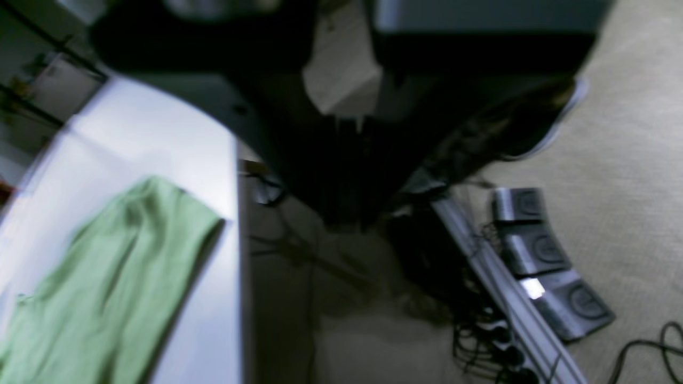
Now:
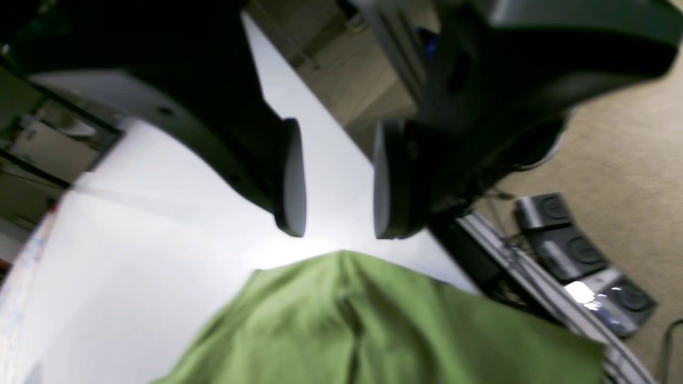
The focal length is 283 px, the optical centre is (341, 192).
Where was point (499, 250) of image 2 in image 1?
[465, 238]
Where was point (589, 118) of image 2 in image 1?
[591, 111]
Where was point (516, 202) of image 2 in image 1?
[494, 193]
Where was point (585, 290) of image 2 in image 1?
[537, 288]
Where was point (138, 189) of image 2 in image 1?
[102, 137]
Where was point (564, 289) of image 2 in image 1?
[517, 283]
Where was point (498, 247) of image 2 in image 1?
[465, 235]
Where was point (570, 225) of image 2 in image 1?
[540, 222]
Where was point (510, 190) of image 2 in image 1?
[492, 179]
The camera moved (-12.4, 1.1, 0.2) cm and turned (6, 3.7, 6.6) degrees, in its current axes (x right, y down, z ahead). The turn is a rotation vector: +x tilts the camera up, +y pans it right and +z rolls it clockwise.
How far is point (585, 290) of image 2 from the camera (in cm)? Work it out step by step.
Same point in image 1: (537, 288)
Lens distortion: small
Without the rotation = (537, 288) rotated by (-6, -3.7, -6.6) degrees = (529, 295)
Shift in x = 529 - 585 = -56 px
Pixels from centre = 529 - 341 = 188 px
Depth = (focal length * move right - pixels from centre * move ahead) / shift = (283 * (-12.4) - 188 * 0.2) / (-56) = (-3509.2 - 37.6) / (-56) = -3546.8 / (-56) = 63.3 cm
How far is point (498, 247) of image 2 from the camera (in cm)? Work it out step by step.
Same point in image 1: (465, 235)
Lens distortion: small
Without the rotation = (465, 235) rotated by (-6, -3.7, -6.6) degrees = (452, 251)
Shift in x = 452 - 498 = -46 px
Pixels from centre = 452 - 341 = 111 px
Depth = (focal length * move right - pixels from centre * move ahead) / shift = (283 * (-12.4) - 111 * 0.2) / (-46) = (-3509.2 - 22.2) / (-46) = -3531.4 / (-46) = 76.8 cm
